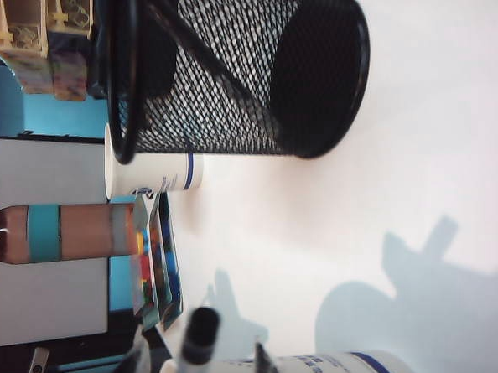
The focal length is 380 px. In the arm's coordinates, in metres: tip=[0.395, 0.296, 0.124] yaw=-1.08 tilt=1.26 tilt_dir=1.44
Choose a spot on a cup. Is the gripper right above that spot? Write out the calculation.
Cup: pixel (154, 172)
Where the gripper would land: (454, 321)
Error right in the image ~ -0.258 m
Error up in the image ~ 0.071 m
Image right, in the arm's axes = (cos(yaw), sin(yaw)) = (cos(-1.08), sin(-1.08)) = (0.471, -0.882)
Image up, in the arm's axes = (-sin(yaw), cos(yaw)) = (0.882, 0.471)
Move = error right * image right + error up * image up = -0.258 * (0.471, -0.882) + 0.071 * (0.882, 0.471) = (-0.059, 0.261) m
Goal = tip + move = (0.395, 0.296) + (-0.059, 0.261) = (0.336, 0.557) m
Length of the move = sqrt((-0.059)**2 + 0.261**2) = 0.268 m
Lined up (within 0.02 m)? 0.268 >= 0.02, so no
